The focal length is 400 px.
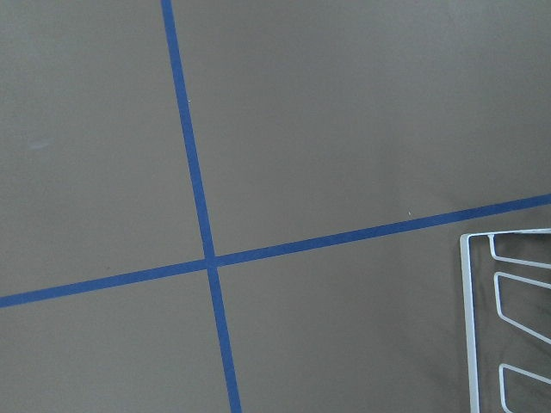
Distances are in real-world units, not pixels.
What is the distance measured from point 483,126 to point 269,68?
22.6cm

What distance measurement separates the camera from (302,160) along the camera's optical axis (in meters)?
0.402

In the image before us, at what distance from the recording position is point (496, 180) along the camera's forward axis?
0.406 metres

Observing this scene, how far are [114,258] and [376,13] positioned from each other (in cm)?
36.2

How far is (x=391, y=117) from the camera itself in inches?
15.96

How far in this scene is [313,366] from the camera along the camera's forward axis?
1.297 ft

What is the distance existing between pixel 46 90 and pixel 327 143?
0.940 feet

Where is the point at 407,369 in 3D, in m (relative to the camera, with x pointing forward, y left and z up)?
(0.396, -0.131, -0.160)

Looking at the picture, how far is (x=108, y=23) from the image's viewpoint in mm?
401

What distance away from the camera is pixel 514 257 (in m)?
0.402

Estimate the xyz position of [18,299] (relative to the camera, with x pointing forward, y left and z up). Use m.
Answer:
(0.391, 0.253, -0.090)

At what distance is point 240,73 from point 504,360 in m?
0.391

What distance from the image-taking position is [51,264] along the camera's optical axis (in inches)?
15.50

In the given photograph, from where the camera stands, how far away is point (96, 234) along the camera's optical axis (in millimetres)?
395

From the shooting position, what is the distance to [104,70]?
15.76 inches

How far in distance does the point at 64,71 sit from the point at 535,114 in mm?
480

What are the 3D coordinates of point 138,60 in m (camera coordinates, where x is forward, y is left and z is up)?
(0.401, 0.138, 0.148)

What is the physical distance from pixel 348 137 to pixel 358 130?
1.3 cm
